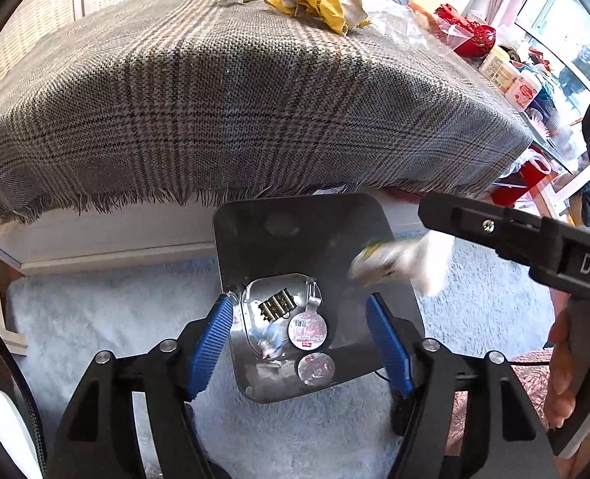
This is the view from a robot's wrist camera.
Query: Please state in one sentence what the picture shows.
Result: The picture shows a black gripper with blue finger pads positioned above a dark bin containing discarded packaging, beside a surface draped with a plaid cloth.
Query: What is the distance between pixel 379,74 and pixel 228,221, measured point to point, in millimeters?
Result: 186
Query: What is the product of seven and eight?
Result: Fifty-six.
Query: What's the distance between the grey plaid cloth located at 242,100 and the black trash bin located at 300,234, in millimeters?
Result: 138
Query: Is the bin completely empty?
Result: No, it is not.
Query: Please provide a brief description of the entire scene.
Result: A dark bin holding clear plastic packaging and a few other items stands on a pale bluish-grey carpet, with a blurred, light-coloured object just above it. Behind it is a surface covered by a fringed plaid cloth, with assorted items cluttered at the upper right. Black gripper fingers with blue pads extend from the bottom, and part of a person's hand is visible at the right.
